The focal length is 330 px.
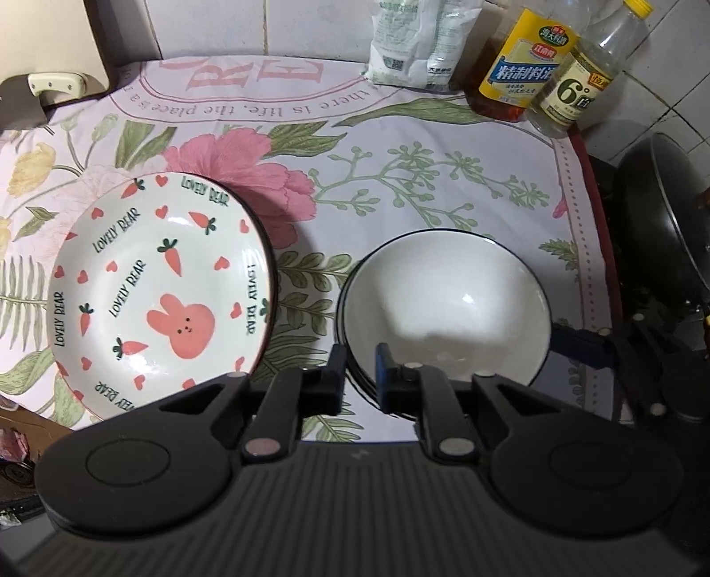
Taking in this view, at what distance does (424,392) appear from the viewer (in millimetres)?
84

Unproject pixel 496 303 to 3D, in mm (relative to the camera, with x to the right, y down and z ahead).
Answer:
(77, 16, 172)

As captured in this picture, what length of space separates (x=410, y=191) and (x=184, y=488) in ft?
0.975

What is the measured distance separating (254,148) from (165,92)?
158mm

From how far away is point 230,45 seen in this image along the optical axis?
0.318 metres

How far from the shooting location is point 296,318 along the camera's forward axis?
0.259 m

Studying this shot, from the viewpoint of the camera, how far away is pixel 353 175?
301mm

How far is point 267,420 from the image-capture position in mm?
69

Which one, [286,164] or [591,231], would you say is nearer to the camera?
[286,164]

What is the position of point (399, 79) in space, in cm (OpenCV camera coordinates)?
(4.6, -21.7, 32.0)

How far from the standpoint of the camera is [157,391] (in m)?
0.201

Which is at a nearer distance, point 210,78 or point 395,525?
point 395,525

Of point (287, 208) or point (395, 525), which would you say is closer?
point (395, 525)

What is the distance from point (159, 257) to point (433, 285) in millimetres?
208

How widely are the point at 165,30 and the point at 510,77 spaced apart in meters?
0.414

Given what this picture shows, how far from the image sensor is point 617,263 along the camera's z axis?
1.137 ft

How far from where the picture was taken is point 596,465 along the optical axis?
0.143ft
